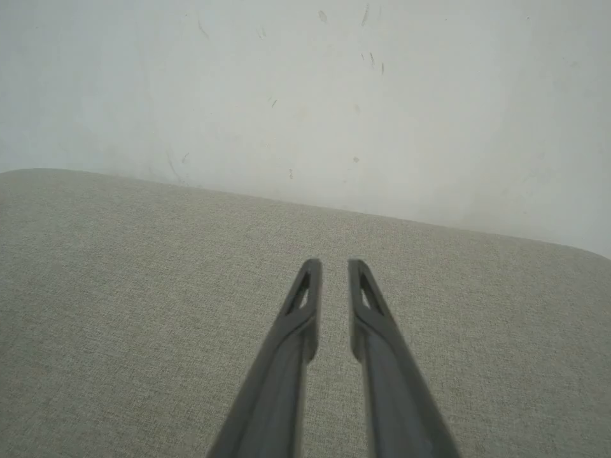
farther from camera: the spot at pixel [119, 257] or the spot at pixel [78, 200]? Checking the spot at pixel [119, 257] against the spot at pixel [78, 200], the farther from the camera turns out to be the spot at pixel [78, 200].
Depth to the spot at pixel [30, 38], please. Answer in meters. From where the picture was taken, the spot at pixel [30, 38] is about 0.619 m away.
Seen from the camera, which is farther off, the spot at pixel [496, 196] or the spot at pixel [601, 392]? Of the spot at pixel [496, 196] and the spot at pixel [601, 392], the one sitting further away is the spot at pixel [496, 196].
